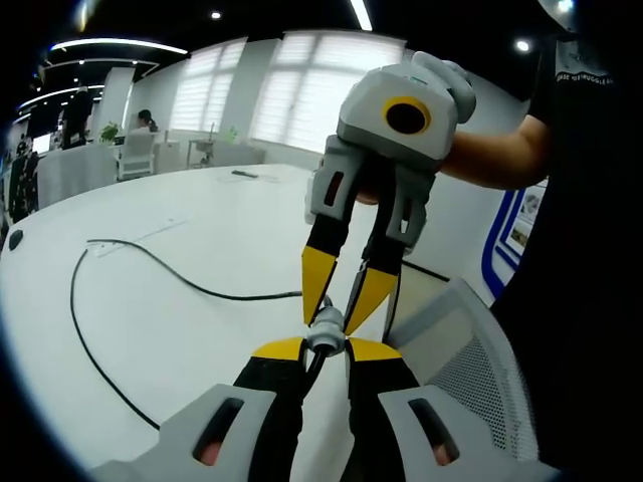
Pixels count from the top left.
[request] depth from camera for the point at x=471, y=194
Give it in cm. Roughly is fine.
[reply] 190 centimeters
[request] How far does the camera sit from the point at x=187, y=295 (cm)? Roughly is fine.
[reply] 31 centimeters
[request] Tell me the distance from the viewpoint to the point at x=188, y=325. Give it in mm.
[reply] 255 millimeters
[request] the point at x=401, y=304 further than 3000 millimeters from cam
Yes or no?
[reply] no
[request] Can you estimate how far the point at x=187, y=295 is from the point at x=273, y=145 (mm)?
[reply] 2719 millimeters
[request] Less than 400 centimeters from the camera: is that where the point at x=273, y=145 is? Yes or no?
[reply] yes
